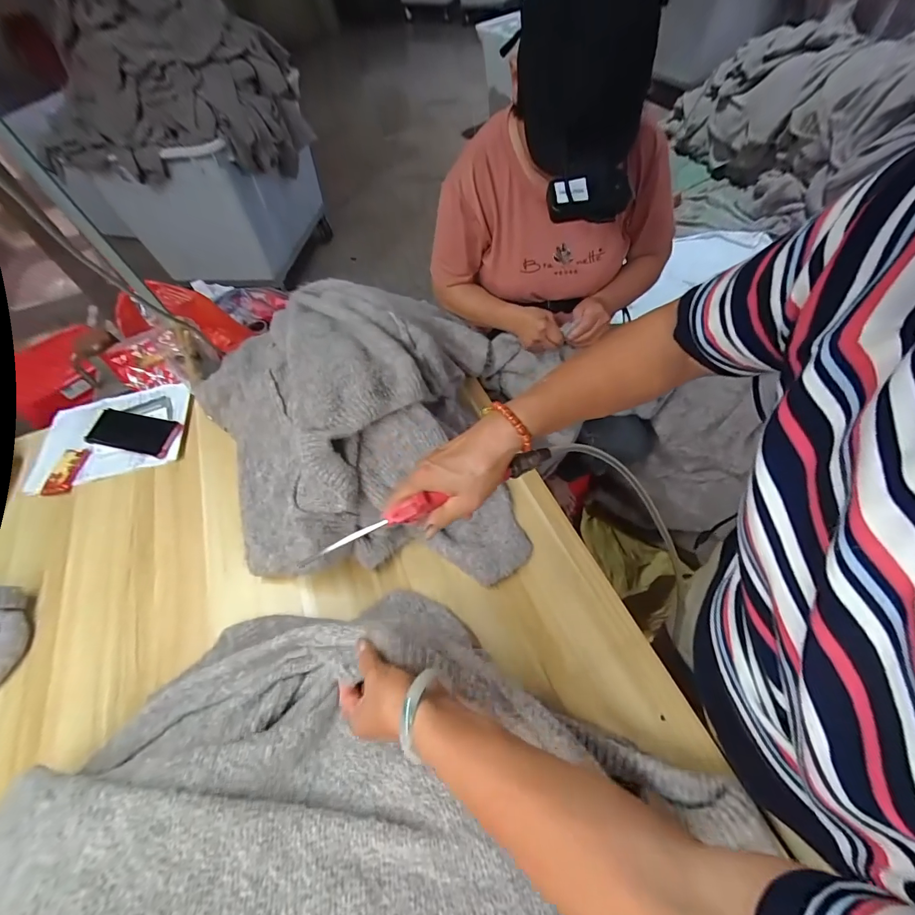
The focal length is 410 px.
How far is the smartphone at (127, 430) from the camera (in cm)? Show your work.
Edges: (93, 424), (173, 441)
Actual size across the line of sight ≈ 15.7 cm
Size in pixels = √((173 - 93)² + (441 - 424)²) = 82 px
Distance from the camera = focal length · actual size / size in pixels = 410 · 15.7 / 82 = 78.5 cm
